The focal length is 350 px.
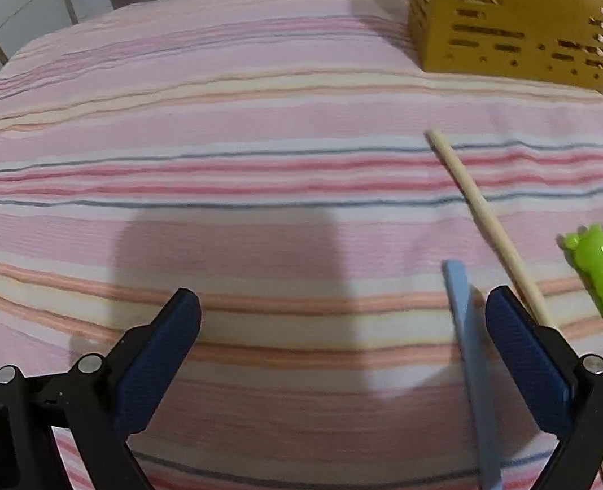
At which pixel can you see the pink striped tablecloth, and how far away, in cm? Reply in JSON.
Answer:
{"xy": [228, 151], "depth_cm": 16.3}

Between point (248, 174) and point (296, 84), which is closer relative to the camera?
point (248, 174)

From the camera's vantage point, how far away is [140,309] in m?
0.128

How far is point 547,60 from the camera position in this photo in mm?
157

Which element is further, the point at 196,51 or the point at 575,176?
the point at 196,51

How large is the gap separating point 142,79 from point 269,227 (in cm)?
16.2

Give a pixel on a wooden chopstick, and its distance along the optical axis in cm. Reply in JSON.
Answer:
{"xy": [488, 230], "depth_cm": 12.5}

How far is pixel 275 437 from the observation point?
10.0 centimetres

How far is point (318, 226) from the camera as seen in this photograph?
137mm

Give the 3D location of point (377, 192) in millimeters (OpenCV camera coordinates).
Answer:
(32, -22, 142)

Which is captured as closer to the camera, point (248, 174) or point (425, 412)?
point (425, 412)

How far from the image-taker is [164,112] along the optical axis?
0.607 ft

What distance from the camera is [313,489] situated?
0.090 m

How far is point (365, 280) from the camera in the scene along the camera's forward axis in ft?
0.407

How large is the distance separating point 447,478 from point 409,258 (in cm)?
8.1

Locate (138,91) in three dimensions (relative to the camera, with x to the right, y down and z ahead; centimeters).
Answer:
(-11.4, -9.8, 20.1)

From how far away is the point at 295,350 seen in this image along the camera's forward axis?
11.5 centimetres

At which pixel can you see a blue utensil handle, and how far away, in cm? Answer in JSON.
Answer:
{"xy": [471, 377], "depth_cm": 10.0}

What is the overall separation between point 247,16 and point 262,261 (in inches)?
8.72

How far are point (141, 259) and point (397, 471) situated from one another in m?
0.125
